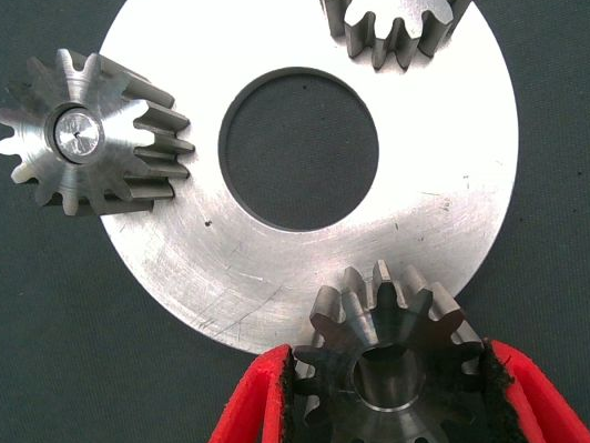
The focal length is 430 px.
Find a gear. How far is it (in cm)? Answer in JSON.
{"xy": [98, 144], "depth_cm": 10.7}
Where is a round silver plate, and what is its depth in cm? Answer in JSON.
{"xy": [241, 279], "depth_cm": 13.7}
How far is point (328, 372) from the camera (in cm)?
9.2
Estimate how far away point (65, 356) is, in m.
0.150
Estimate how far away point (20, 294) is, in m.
0.148
